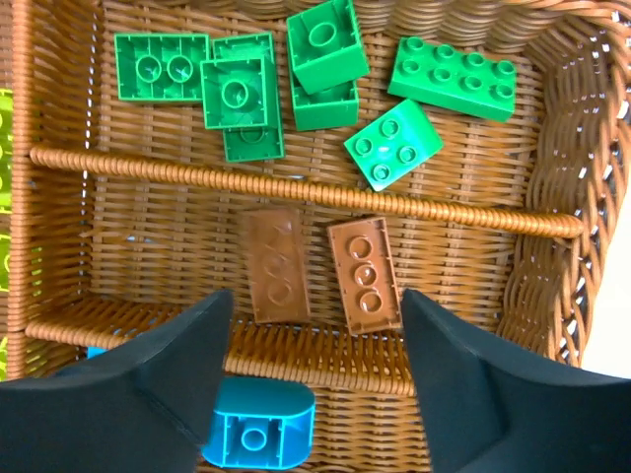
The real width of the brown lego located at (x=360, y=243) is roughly 3.2 centimetres.
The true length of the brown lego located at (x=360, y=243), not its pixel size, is 6.4 centimetres.
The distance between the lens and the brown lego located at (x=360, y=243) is 22.0 centimetres.
